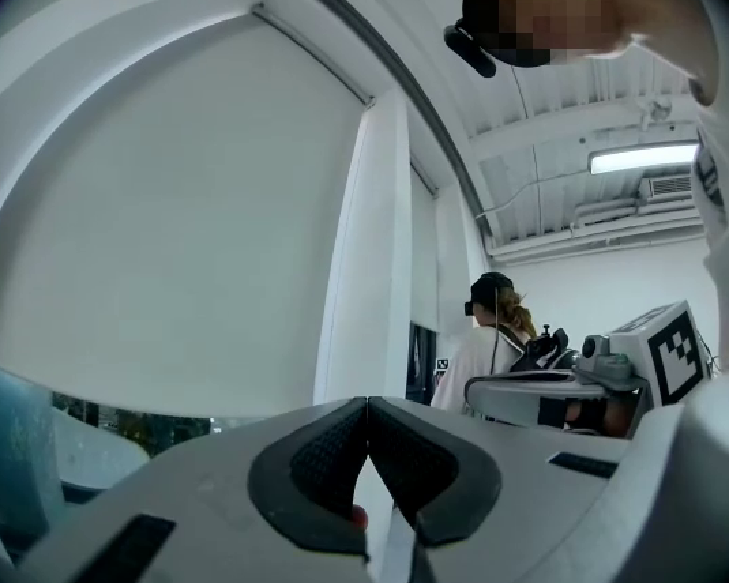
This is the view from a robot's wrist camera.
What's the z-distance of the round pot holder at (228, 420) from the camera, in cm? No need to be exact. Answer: Not visible
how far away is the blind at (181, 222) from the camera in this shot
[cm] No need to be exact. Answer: About 31 cm
